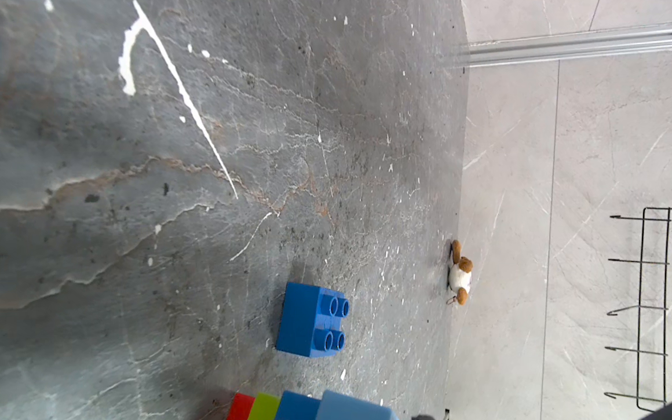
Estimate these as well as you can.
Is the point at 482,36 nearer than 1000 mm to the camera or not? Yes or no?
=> Yes.
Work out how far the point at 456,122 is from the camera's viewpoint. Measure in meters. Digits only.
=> 0.670
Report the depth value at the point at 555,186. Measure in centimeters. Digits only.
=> 76.9
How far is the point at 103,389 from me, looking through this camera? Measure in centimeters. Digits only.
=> 10.9
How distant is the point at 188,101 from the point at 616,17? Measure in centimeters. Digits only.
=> 84.7
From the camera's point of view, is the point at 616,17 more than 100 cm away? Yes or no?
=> No.
